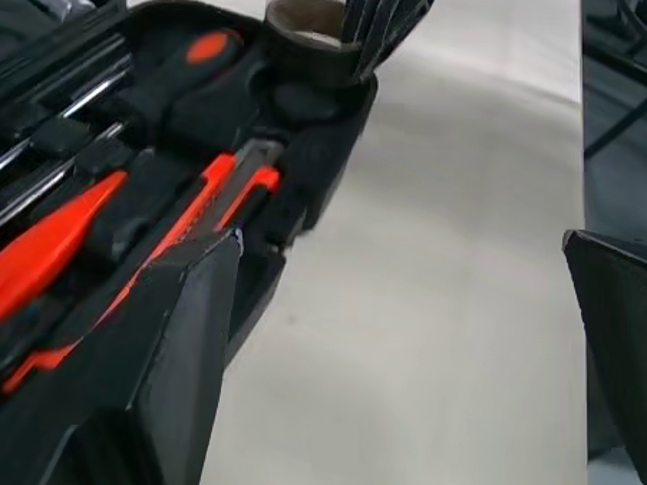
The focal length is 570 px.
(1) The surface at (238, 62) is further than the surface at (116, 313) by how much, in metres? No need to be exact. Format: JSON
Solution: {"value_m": 0.20}
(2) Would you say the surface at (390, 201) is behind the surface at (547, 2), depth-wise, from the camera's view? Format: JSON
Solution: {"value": false}
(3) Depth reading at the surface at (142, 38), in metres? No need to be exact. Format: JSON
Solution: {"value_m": 0.29}
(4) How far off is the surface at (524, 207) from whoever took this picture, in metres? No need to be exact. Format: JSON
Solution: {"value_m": 0.26}
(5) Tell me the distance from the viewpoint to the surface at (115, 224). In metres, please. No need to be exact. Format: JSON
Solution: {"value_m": 0.20}
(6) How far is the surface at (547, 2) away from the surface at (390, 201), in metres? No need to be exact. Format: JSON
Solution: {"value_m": 0.28}
